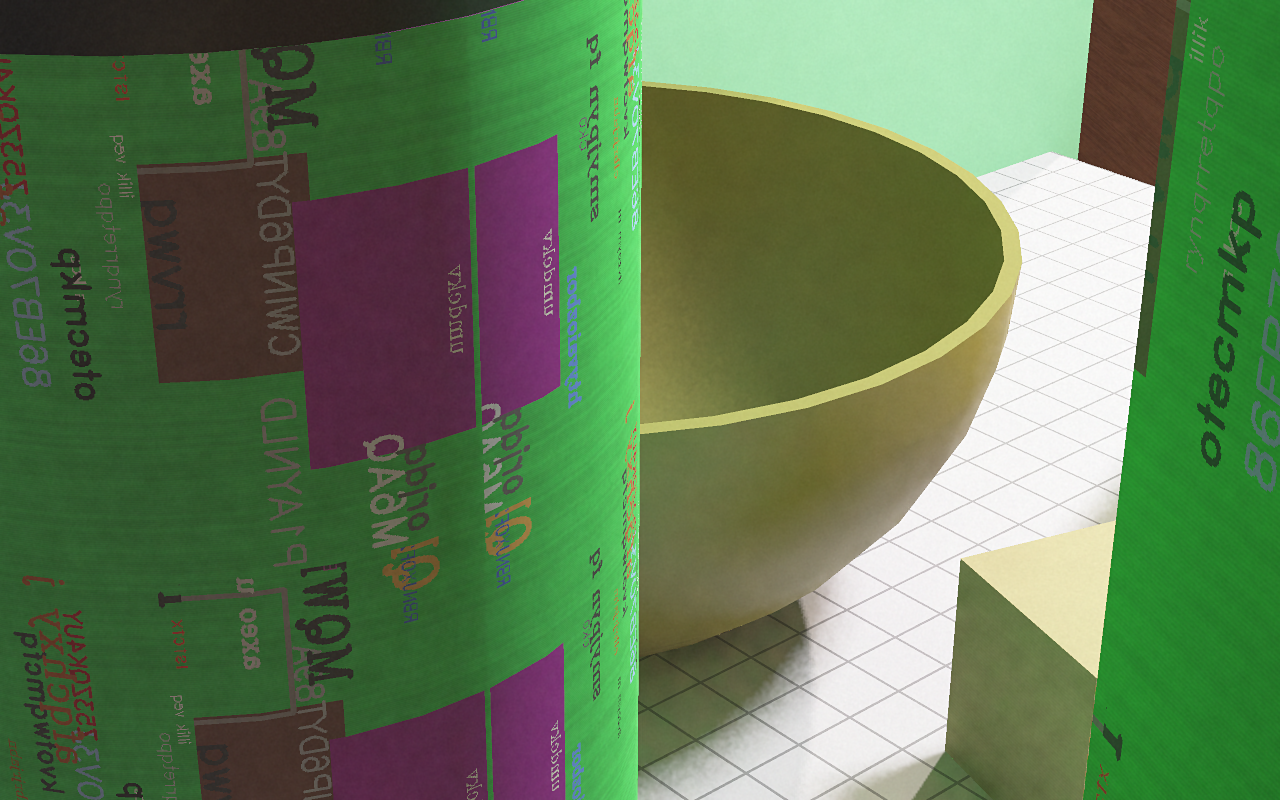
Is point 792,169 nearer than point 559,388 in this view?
No

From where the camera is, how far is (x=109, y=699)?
0.659ft

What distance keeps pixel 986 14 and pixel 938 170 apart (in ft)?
0.558

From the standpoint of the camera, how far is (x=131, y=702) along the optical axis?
0.659 ft

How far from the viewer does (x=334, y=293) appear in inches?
7.35

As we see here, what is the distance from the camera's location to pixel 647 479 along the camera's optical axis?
1.030ft

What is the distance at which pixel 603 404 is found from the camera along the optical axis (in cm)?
21.7

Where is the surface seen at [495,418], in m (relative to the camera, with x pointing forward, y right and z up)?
(0.202, -0.013, -0.002)

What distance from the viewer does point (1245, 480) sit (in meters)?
0.182

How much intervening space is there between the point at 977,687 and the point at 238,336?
0.604 ft

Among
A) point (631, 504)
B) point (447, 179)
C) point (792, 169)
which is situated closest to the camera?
point (447, 179)

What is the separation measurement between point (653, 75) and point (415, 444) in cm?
30.7

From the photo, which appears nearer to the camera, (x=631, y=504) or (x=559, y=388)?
(x=559, y=388)

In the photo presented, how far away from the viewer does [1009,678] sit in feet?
1.086

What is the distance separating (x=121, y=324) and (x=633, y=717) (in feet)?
0.284

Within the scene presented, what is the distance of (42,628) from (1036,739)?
0.173m

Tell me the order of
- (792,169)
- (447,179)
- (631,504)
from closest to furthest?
(447,179), (631,504), (792,169)

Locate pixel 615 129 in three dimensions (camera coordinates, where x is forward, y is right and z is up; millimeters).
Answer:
(207, -2, 25)

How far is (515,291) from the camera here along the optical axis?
19.8 centimetres

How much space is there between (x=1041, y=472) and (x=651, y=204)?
9.5 cm

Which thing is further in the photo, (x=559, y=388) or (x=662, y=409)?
(x=662, y=409)

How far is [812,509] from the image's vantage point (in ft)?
1.085

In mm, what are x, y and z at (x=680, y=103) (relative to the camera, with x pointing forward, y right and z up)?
(444, 8, 60)
